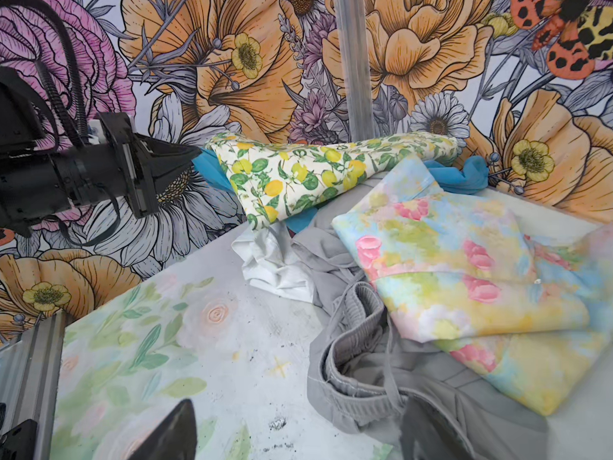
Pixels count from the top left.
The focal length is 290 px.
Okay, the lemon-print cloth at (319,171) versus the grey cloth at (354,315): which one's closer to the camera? grey cloth
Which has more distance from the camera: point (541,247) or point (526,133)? point (526,133)
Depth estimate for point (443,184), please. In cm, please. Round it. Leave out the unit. 42
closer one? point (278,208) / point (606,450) point (606,450)
